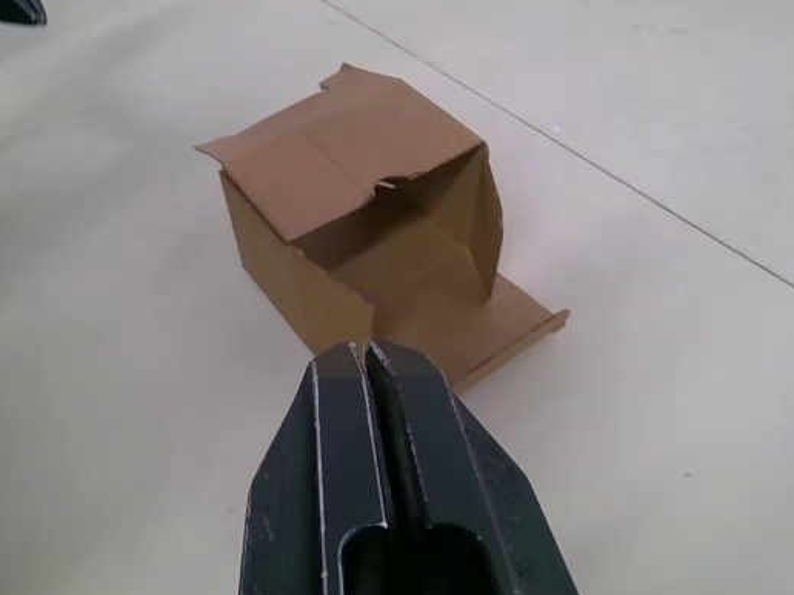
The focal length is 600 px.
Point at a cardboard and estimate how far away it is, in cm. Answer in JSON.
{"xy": [360, 192], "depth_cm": 23.9}
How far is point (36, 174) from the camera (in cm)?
38.2
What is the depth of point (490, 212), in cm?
25.4
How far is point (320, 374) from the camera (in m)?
0.079
